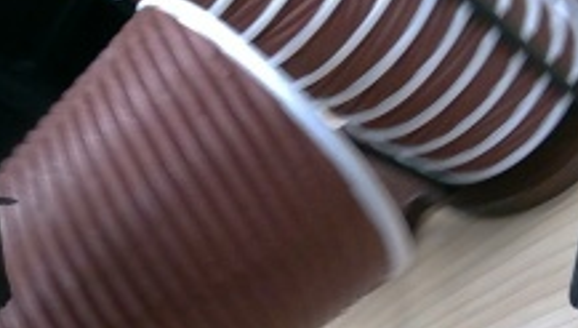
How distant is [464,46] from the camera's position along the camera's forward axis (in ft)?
0.655

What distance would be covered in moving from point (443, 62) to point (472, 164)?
5.2 centimetres

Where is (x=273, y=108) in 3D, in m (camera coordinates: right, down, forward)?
(-0.003, -0.010, 0.102)

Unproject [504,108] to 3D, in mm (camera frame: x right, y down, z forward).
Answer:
(77, -20, 215)

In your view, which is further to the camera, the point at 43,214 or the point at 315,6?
the point at 315,6

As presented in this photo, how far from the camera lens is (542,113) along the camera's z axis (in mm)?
220

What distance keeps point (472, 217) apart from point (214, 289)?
0.596ft

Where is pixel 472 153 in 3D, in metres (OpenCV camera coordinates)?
(0.070, -0.004, 0.229)

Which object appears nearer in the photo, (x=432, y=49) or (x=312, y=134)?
(x=312, y=134)

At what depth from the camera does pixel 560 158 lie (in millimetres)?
224

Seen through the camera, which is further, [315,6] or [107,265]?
[315,6]

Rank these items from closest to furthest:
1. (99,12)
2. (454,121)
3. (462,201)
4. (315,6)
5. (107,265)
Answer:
(107,265), (315,6), (454,121), (462,201), (99,12)

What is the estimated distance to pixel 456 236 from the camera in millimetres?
263

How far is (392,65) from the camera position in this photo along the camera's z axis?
19.7 cm

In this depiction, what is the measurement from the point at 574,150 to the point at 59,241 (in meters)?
0.188

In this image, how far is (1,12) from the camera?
1286mm

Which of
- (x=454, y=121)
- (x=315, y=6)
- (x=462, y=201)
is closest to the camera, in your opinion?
(x=315, y=6)

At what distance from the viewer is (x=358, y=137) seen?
0.238m

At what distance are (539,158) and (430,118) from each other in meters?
0.049

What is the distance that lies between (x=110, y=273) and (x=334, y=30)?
0.377 ft

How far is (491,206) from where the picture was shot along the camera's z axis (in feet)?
0.797

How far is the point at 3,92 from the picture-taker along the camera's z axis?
126.6 centimetres

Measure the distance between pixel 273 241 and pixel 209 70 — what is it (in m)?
0.033
